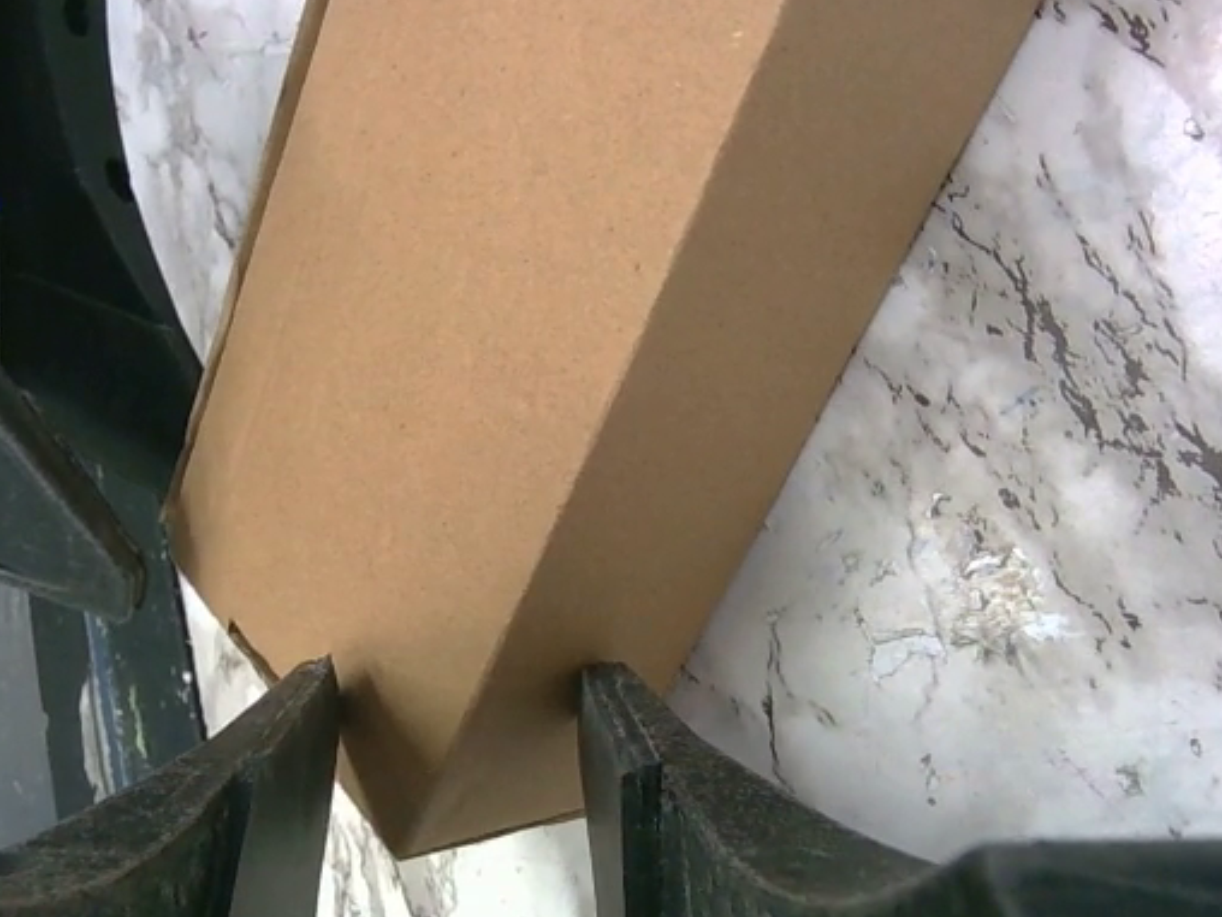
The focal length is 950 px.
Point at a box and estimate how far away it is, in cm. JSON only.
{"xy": [580, 234], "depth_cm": 11.8}
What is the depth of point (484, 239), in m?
0.13
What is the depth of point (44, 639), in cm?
39.5
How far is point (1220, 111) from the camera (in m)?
0.11
